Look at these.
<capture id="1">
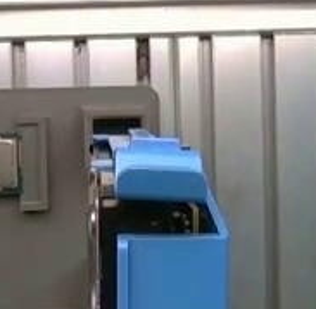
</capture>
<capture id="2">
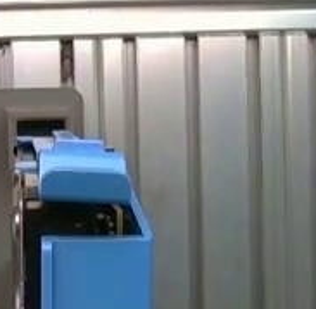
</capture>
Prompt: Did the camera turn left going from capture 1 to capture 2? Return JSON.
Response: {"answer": "no"}

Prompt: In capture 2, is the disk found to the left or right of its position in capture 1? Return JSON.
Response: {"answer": "left"}

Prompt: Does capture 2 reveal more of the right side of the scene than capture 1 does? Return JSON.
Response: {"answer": "yes"}

